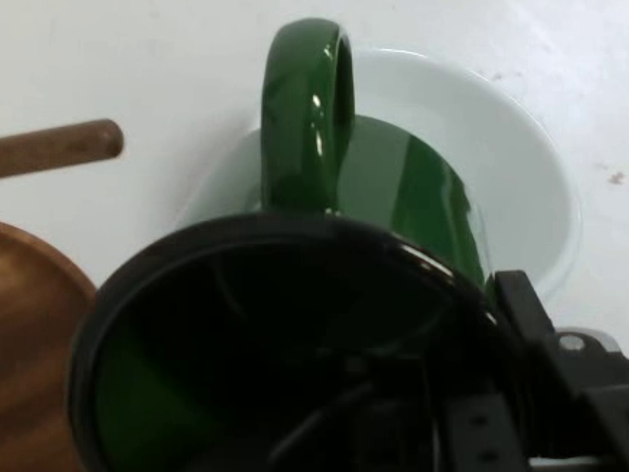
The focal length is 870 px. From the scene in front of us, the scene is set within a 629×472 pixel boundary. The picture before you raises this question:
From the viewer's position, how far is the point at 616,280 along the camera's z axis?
45.1cm

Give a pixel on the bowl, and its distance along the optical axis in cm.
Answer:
[522, 172], 39.6 cm

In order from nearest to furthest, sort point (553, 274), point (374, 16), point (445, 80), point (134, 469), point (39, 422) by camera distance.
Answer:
point (134, 469)
point (39, 422)
point (553, 274)
point (445, 80)
point (374, 16)

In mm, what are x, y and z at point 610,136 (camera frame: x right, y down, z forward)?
(178, -60, 518)

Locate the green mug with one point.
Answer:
(378, 214)

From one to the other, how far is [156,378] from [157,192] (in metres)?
0.23

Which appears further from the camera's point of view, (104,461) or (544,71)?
(544,71)

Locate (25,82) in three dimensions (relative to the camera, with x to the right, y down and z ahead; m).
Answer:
(-0.136, -0.072, 0.420)

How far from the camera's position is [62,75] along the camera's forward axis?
0.43 m

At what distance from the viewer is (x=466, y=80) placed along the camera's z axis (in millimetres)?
406

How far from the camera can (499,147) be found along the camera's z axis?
0.41 meters

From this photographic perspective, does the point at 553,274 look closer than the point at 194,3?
Yes

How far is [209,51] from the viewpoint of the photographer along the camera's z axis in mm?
466

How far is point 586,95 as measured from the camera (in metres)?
0.53

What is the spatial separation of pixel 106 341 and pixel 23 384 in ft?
0.59

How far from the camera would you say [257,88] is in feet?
1.51

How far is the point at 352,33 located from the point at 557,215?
7.50 inches

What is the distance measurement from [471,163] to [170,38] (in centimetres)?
17.3

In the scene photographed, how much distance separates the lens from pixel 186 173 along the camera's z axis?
1.362 ft
